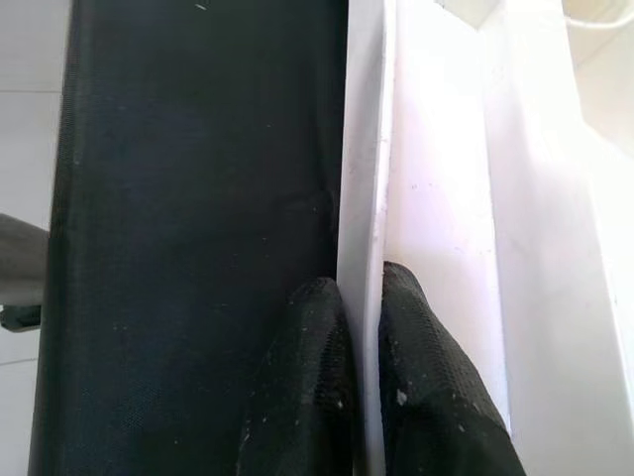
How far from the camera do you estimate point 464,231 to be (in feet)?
0.446

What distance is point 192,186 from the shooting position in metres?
0.116

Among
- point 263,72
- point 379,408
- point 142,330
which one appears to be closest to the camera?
point 379,408

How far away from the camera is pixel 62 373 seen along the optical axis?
87 mm

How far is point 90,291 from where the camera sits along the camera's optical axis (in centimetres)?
9.8

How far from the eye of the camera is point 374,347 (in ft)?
0.237

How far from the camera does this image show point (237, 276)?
109 millimetres

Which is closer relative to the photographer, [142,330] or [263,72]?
[142,330]

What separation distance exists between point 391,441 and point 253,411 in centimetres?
2.2

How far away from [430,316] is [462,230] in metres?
0.073

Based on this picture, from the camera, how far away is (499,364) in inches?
4.87

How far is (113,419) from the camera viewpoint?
8.9 centimetres

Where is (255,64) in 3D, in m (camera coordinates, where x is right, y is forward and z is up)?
(-0.022, 0.138, 0.058)

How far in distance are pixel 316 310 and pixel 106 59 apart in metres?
0.107

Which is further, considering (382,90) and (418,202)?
(418,202)

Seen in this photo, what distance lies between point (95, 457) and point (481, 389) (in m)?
0.080

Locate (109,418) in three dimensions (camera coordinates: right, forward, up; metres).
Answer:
(-0.046, 0.089, -0.041)

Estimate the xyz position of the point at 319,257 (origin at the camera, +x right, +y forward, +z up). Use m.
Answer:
(0.000, 0.117, -0.007)

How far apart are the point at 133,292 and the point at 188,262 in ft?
0.050

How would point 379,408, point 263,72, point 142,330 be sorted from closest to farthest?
point 379,408
point 142,330
point 263,72

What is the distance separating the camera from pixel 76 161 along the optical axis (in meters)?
0.110

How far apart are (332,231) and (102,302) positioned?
64 mm

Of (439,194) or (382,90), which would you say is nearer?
(382,90)
